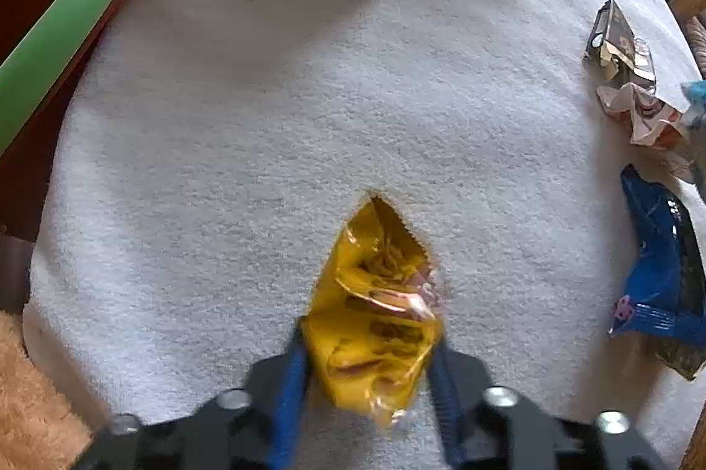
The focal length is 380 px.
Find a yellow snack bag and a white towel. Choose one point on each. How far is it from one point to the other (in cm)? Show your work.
Yellow snack bag: at (373, 324), depth: about 10.2 cm
White towel: at (260, 83), depth: about 14.0 cm
Offset in the image plane: about 9.6 cm
Depth offset = 14.0 - 10.2 = 3.8 cm
Total distance = sqrt(offset in the image plane^2 + depth offset^2) = sqrt(9.6^2 + 3.8^2) = 10.3 cm
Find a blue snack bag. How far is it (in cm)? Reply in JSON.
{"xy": [662, 304], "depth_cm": 15.0}
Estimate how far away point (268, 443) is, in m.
0.07
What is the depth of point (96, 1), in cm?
9.9
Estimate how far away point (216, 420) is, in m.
0.07
